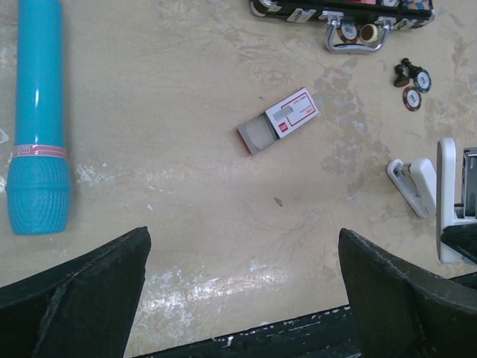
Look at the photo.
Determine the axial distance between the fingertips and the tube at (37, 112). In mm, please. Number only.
130

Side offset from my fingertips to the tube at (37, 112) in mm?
left: 170

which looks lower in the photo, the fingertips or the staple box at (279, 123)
the fingertips

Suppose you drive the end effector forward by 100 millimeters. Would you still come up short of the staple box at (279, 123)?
yes

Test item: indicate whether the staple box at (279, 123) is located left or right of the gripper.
right

